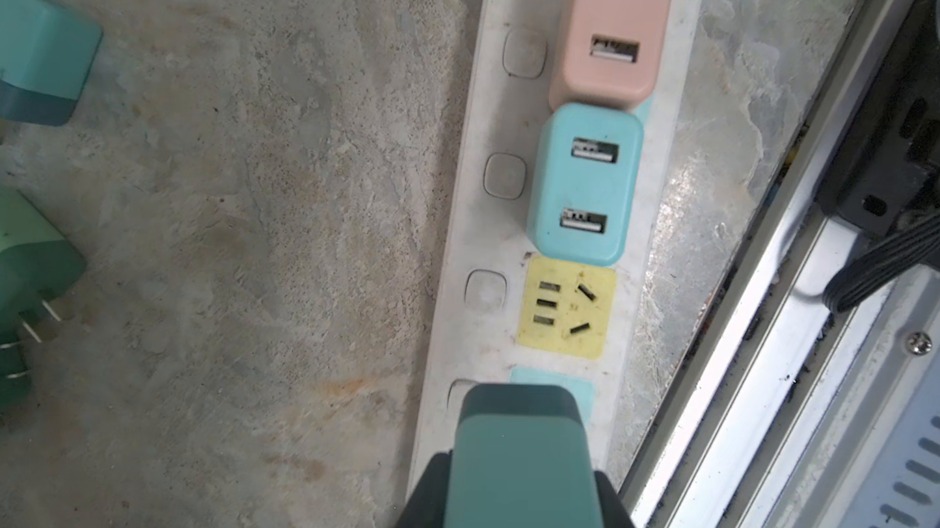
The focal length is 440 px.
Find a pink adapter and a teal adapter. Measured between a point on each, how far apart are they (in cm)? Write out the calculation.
Pink adapter: at (613, 30), depth ≈ 11.4 cm
Teal adapter: at (590, 139), depth ≈ 11.8 cm
Difference across the image ≈ 2.6 cm
Depth difference = 11.8 − 11.4 = 0.4 cm
Distance = √(difference across the image² + depth difference²) = √(2.6² + 0.4²) = 2.6 cm
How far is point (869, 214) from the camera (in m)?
0.182
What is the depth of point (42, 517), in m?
0.214
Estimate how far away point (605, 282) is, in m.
0.167
